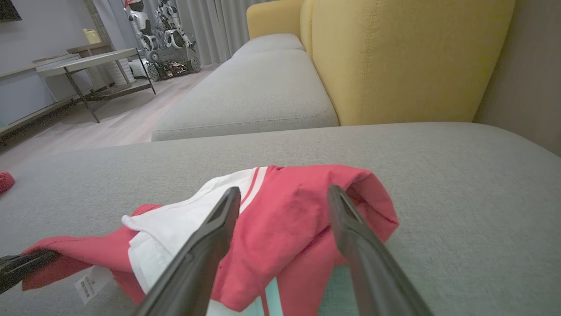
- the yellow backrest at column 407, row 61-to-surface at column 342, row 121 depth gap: 18 centimeters
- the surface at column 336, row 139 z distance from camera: 37 centimeters
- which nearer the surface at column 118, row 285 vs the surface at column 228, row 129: the surface at column 118, row 285
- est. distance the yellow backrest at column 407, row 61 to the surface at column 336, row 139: 24 centimeters
